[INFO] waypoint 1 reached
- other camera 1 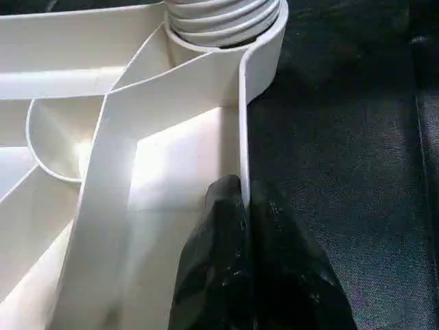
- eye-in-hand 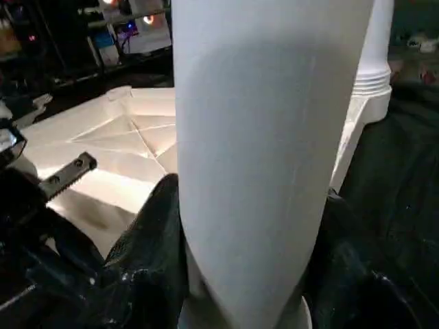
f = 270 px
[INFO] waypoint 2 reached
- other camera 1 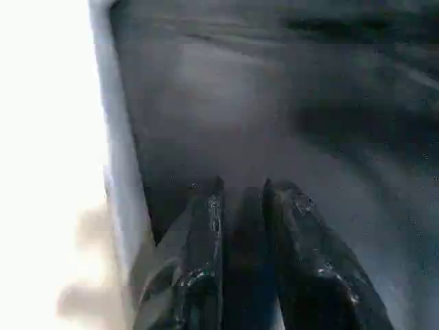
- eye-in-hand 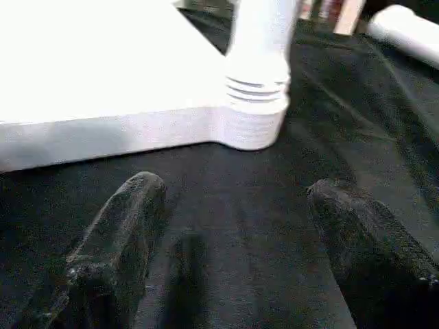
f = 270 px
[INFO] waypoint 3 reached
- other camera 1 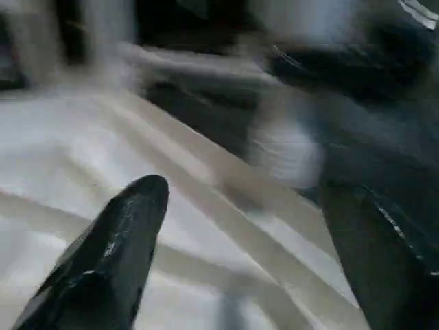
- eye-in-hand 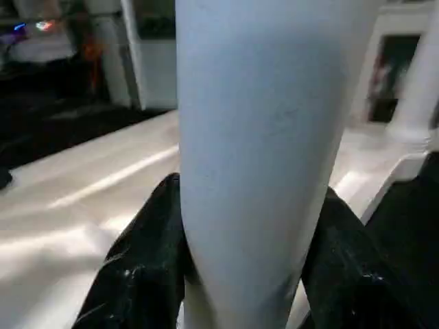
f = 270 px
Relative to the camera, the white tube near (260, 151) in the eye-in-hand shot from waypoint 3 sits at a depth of 5.2 centimetres.
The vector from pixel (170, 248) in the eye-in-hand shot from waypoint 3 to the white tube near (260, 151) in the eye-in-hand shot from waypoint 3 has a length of 2.9 centimetres.
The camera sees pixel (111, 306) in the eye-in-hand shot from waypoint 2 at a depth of 5.9 centimetres.
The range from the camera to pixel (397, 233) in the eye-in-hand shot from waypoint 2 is 6.5 centimetres.
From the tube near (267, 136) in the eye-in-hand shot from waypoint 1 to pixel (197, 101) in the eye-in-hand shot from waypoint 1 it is 1.5 centimetres.
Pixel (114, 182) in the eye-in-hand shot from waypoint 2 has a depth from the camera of 20.0 centimetres.
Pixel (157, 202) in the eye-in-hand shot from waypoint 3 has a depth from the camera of 7.1 centimetres.
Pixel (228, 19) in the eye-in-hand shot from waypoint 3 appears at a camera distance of 4.3 centimetres.
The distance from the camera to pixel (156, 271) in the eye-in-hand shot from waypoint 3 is 5.3 centimetres.
